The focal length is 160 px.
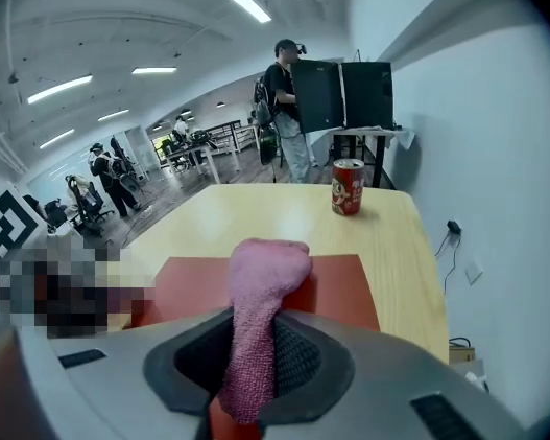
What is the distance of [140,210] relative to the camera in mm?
2506

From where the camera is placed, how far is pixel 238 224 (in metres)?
0.305

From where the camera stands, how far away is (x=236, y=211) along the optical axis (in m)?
0.347

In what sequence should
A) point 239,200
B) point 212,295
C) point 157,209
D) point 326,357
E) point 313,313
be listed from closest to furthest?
point 326,357 → point 313,313 → point 212,295 → point 239,200 → point 157,209

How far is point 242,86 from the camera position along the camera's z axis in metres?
3.947

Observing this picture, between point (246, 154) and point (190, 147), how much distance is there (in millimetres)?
2231

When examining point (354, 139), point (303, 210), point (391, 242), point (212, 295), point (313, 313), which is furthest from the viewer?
point (354, 139)

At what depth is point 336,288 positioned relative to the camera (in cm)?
13.0

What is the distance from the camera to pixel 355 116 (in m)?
1.002

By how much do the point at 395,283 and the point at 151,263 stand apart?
39.0 cm

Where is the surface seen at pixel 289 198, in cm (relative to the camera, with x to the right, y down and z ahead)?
(3.4, -5.0, 35.7)

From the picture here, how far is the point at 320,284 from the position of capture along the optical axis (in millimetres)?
136

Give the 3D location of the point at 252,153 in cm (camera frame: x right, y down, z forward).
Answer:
(-64.6, -198.3, 441.2)

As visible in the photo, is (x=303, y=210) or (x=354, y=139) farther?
(x=354, y=139)

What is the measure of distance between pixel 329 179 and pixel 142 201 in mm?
3968

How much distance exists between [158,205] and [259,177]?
6.640 feet

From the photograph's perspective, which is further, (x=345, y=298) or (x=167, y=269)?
(x=167, y=269)

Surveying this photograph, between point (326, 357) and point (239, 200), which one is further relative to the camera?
point (239, 200)

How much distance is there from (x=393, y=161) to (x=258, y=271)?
7.313 ft

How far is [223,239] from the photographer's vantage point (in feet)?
0.887

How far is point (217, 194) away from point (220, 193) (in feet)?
0.033

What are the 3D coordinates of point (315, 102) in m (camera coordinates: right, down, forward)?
(0.278, -0.749, 0.882)

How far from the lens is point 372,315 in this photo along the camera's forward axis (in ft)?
0.346
